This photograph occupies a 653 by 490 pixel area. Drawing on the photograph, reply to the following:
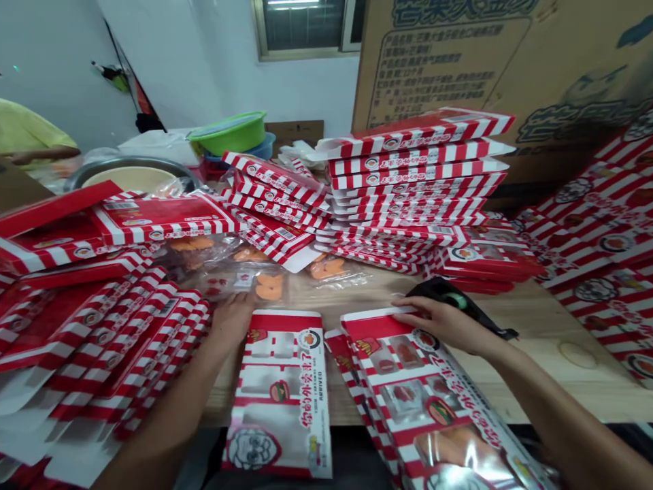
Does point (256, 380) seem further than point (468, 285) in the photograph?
No

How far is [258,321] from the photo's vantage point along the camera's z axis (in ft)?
1.248

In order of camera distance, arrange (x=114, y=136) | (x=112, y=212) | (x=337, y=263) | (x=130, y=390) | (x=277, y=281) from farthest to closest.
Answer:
(x=114, y=136)
(x=337, y=263)
(x=277, y=281)
(x=112, y=212)
(x=130, y=390)

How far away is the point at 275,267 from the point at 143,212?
0.278 meters

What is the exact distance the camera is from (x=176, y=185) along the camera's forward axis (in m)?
0.582

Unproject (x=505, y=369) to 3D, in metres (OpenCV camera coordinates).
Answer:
(0.186, 0.176, 0.262)

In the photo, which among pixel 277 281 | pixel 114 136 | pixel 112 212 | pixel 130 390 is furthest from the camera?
pixel 114 136

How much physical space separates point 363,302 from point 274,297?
0.594 feet

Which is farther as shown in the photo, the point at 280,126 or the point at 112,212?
the point at 280,126

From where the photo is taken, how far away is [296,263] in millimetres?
442

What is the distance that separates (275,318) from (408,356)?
219mm

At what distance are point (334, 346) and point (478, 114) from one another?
0.470m

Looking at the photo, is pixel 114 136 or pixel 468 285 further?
pixel 114 136

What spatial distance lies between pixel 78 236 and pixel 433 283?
1.927 ft

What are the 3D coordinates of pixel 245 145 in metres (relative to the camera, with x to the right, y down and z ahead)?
(-0.295, -0.479, 0.735)

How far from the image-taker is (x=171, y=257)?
0.424 meters

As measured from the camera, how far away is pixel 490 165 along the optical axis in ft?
1.094

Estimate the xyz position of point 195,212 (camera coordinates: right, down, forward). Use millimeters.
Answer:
(-233, -76, 346)

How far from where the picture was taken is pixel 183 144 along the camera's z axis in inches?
27.35

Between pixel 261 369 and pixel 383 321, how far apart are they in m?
0.217

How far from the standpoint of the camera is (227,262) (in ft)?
1.519

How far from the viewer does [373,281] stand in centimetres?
49.5

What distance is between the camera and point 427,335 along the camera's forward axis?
1.097ft
